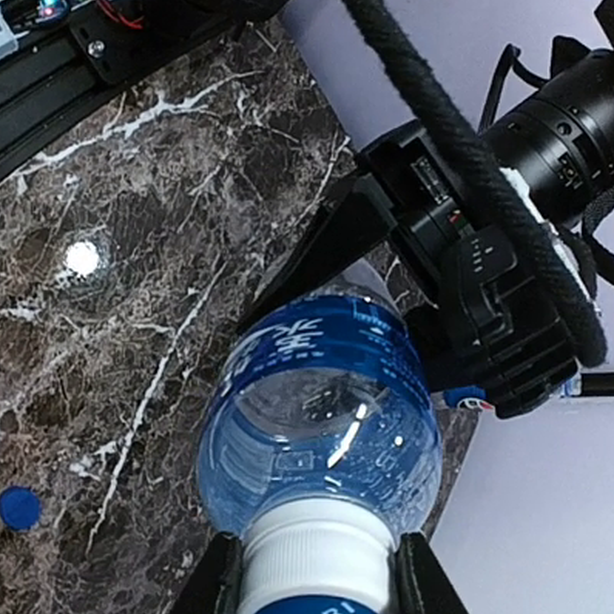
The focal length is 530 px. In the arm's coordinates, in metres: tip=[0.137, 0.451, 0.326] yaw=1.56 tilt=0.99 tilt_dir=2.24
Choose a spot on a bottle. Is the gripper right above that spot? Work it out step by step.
Bottle: at (320, 457)
Going straight down, the gripper lands at: (221, 523)
Offset right in the image ≈ 0.008 m
Offset up in the image ≈ 0.018 m
Image right, in the arm's axes = (cos(yaw), sin(yaw)) = (cos(1.56), sin(1.56)) = (0.011, 1.000)
Image up, in the arm's axes = (-sin(yaw), cos(yaw)) = (-1.000, 0.011)
Move = offset right × image right + offset up × image up = 0.008 × (0.011, 1.000) + 0.018 × (-1.000, 0.011) = (-0.018, 0.008) m
New position = tip + move = (0.137, 0.451) + (-0.018, 0.008) = (0.119, 0.459) m
Length of the move = √((-0.018)² + 0.008²) = 0.01970 m
Lined up (within 0.02 m)? 0.01970 < 0.02, so yes
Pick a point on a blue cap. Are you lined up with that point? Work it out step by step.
Blue cap: at (17, 505)
Going straight down, the gripper lands at: (221, 523)
Offset right in the image ≈ 0.035 m (measured in the arm's xy plane; from this camera angle, the point appears left of the landing spot)
Offset up in the image ≈ -0.076 m (measured in the arm's xy plane; from this camera angle, the point appears above the landing spot)
Image right, in the arm's axes = (cos(yaw), sin(yaw)) = (cos(1.56), sin(1.56)) = (0.011, 1.000)
Image up, in the arm's axes = (-sin(yaw), cos(yaw)) = (-1.000, 0.011)
Move = offset right × image right + offset up × image up = 0.035 × (0.011, 1.000) + (-0.076) × (-1.000, 0.011) = (0.076, 0.034) m
New position = tip + move = (0.137, 0.451) + (0.076, 0.034) = (0.213, 0.485) m
Length of the move = √(0.076² + 0.034²) = 0.083 m
Lined up (within 0.02 m)? 0.083 ≥ 0.02, so no
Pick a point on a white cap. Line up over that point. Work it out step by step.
White cap: at (320, 597)
Going straight down, the gripper lands at: (221, 523)
Offset right in the image ≈ -0.016 m (measured in the arm's xy plane; from this camera angle, the point appears right of the landing spot)
Offset up in the image ≈ 0.002 m
Image right, in the arm's axes = (cos(yaw), sin(yaw)) = (cos(1.56), sin(1.56)) = (0.011, 1.000)
Image up, in the arm's axes = (-sin(yaw), cos(yaw)) = (-1.000, 0.011)
Move = offset right × image right + offset up × image up = -0.016 × (0.011, 1.000) + 0.002 × (-1.000, 0.011) = (-0.002, -0.016) m
New position = tip + move = (0.137, 0.451) + (-0.002, -0.016) = (0.135, 0.435) m
Length of the move = √((-0.002)² + (-0.016)²) = 0.016 m
Lined up to begin with (within 0.02 m)? 0.016 < 0.02, so yes
